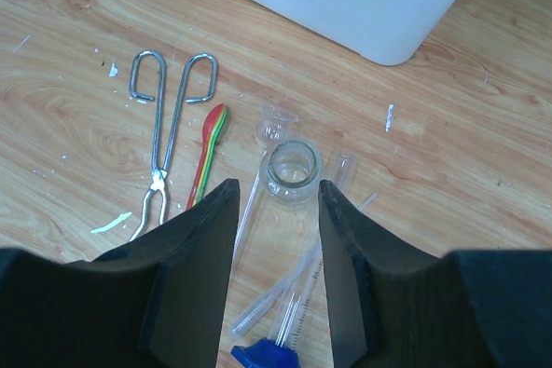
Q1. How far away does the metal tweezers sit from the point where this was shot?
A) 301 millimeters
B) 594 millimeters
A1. A)

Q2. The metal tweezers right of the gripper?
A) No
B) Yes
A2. A)

